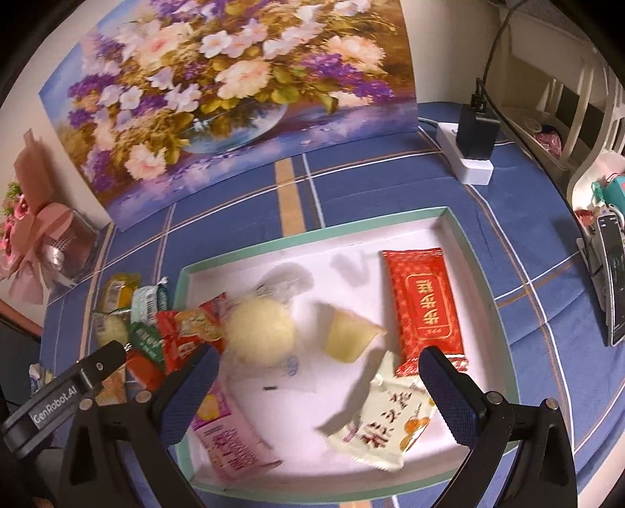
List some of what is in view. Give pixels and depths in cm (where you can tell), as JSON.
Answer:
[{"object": "red packet", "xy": [424, 305], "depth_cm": 18.6}, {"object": "cream packet", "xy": [387, 426], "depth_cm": 14.2}, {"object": "black charger", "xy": [473, 145], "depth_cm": 21.2}, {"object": "phone", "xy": [613, 274]}, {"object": "round pale bun", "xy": [260, 332], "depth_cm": 17.9}, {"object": "jelly cup", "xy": [348, 338], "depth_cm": 16.9}]

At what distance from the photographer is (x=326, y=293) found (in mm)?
223

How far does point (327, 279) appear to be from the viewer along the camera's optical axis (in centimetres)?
22.9

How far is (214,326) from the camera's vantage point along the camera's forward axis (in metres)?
0.191

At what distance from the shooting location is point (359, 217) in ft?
0.847

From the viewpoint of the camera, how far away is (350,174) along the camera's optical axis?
0.961ft

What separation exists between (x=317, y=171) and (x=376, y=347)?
0.785ft

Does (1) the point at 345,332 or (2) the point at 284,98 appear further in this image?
(2) the point at 284,98

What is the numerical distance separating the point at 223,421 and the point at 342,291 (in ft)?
0.510

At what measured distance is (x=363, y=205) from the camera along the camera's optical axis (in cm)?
26.5

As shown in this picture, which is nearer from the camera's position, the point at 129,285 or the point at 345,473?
the point at 345,473

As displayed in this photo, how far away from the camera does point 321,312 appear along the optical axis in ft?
0.706

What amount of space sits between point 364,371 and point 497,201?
26.1 cm

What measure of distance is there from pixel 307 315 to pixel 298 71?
309 mm

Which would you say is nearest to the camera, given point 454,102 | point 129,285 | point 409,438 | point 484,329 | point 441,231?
point 409,438

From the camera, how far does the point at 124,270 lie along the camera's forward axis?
0.316 metres

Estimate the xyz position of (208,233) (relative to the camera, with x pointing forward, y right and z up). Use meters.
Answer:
(0.299, -0.147, 0.056)

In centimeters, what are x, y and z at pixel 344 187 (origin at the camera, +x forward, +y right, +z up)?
(28.4, 3.5, 10.8)
